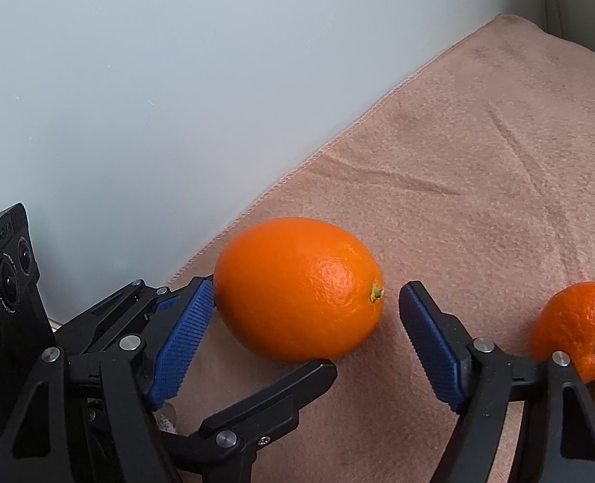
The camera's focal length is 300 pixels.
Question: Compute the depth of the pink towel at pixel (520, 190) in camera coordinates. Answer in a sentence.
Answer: The pink towel at pixel (520, 190) sits 0.120 m from the camera.

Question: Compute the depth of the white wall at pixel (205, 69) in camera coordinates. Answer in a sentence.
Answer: The white wall at pixel (205, 69) sits 0.127 m from the camera.

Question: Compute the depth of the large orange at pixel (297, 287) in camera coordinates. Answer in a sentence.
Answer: The large orange at pixel (297, 287) sits 0.103 m from the camera.

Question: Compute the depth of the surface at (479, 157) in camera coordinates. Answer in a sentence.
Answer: The surface at (479, 157) sits 0.139 m from the camera.

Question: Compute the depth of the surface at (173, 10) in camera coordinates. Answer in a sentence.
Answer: The surface at (173, 10) sits 0.099 m from the camera.

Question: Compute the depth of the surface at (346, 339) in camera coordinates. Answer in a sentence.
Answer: The surface at (346, 339) sits 0.106 m from the camera.

